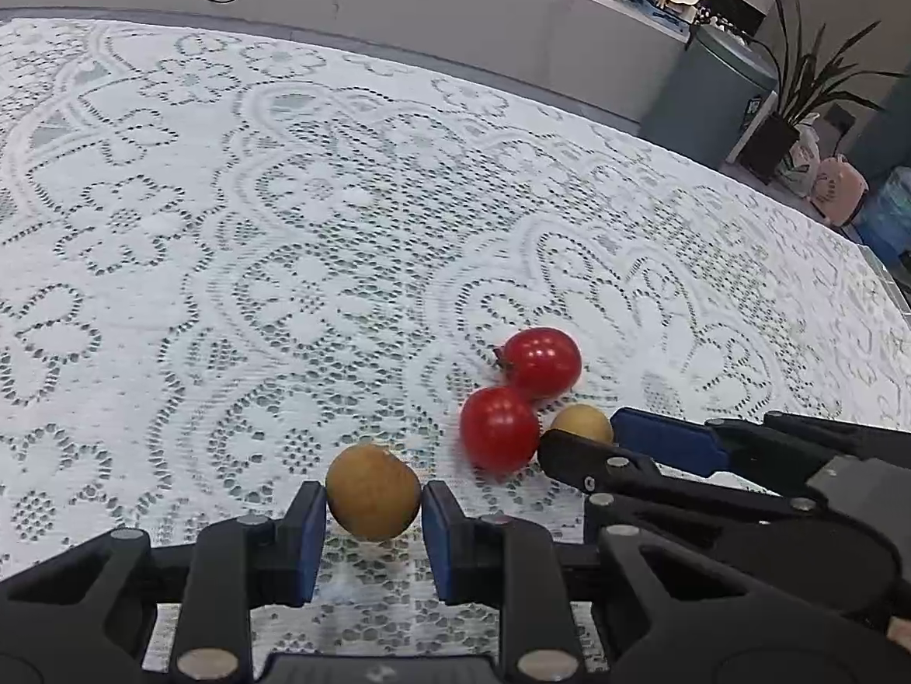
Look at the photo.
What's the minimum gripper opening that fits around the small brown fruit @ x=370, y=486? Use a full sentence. The estimated width of the small brown fruit @ x=370, y=486 is 2.7 centimeters.
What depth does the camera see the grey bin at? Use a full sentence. The estimated depth of the grey bin from the camera is 113.7 centimeters.
